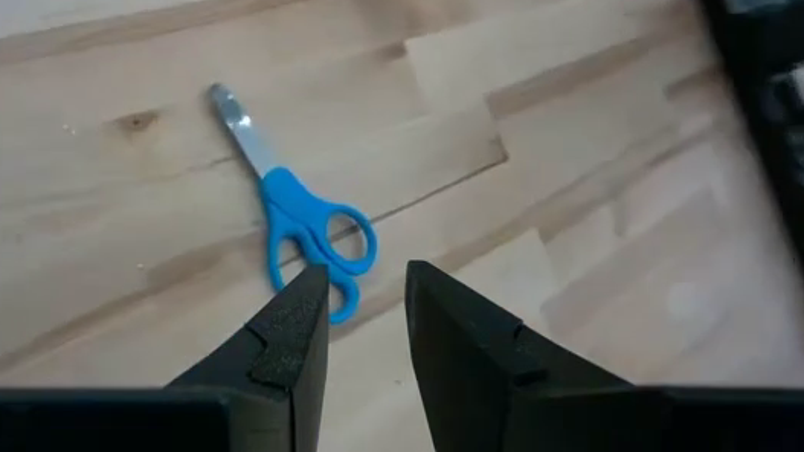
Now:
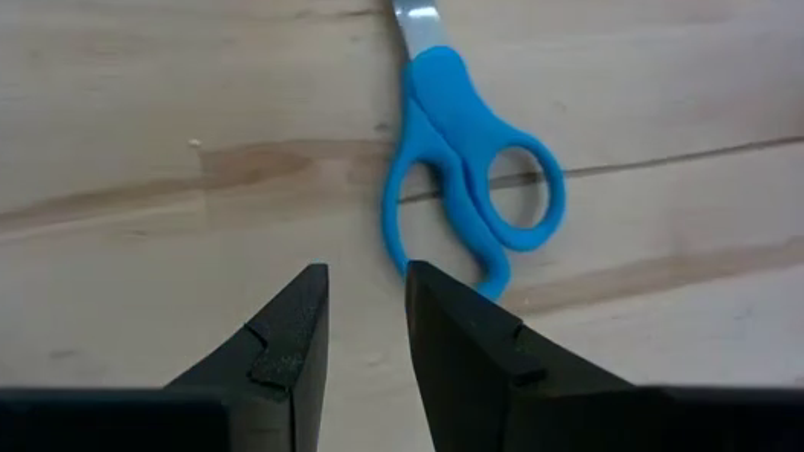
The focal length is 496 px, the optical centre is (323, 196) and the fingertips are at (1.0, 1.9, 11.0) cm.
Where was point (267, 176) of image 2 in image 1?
[193, 273]
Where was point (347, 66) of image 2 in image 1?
[223, 192]
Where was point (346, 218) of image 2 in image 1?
[249, 286]
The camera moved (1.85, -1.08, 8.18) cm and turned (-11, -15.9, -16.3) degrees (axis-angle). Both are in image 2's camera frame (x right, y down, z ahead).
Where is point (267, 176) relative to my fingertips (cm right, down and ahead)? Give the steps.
Same point in image 1: (193, 273)
Lens distortion: small
With the camera's turn undone = (193, 273) rotated by (11, 15.9, 16.3) degrees = (330, 158)
Parallax in x = 330 - 267 = 63 px
Pixels from centre = 330 - 323 = 7 px
Depth = (focal length * move right - pixels from centre * move ahead) / parallax = (496 * 1.85 - 7 * 8.18) / 63 = (917.6 - 57.26) / 63 = 860.34 / 63 = 13.7 cm
Right of the camera = (x - centre x) * depth / focal length = (267 - 323) * 13.7 / 496 = -1.5 cm
Down from the camera = (y - centre y) * depth / focal length = (176 - 196) * 13.7 / 496 = -0.6 cm
Offset = (right, down, depth) - fingertips = (-1.5, -0.6, 13.7) - (1.0, 1.9, 11.0) = (-2.5, -2.5, 2.7) cm
Would closing now pinch that exact spot? no
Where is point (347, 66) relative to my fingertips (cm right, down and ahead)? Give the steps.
Same point in image 1: (223, 192)
Lens distortion: small
With the camera's turn undone = (223, 192) rotated by (11, 15.9, 16.3) degrees = (379, 88)
Parallax in x = 379 - 347 = 32 px
Pixels from centre = 379 - 323 = 56 px
Depth = (focal length * move right - pixels from centre * move ahead) / parallax = (496 * 1.85 - 56 * 8.18) / 32 = (917.6 - 458.08) / 32 = 459.52 / 32 = 14.4 cm
Right of the camera = (x - centre x) * depth / focal length = (347 - 323) * 14.4 / 496 = 0.7 cm
Down from the camera = (y - centre y) * depth / focal length = (66 - 196) * 14.4 / 496 = -3.8 cm
Offset = (right, down, depth) - fingertips = (0.7, -3.8, 14.4) - (1.0, 1.9, 11.0) = (-0.3, -5.7, 3.4) cm
Would closing now pinch that exact spot? no
